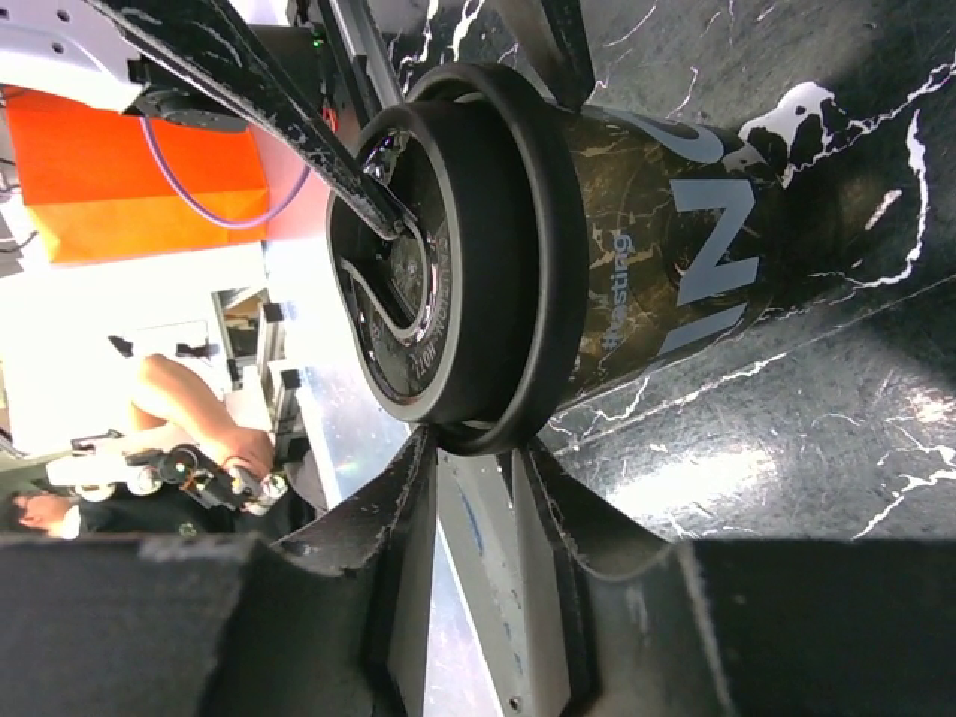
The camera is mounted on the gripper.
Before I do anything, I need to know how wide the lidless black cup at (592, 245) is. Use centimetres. Around 7.7 centimetres.
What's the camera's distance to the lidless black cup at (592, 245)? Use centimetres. Around 11.2 centimetres.
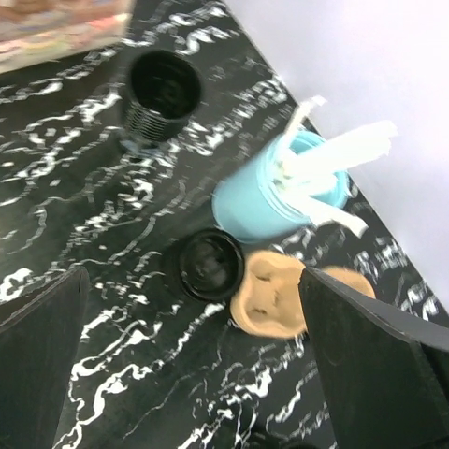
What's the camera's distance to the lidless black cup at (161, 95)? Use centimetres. Around 46.1 centimetres.
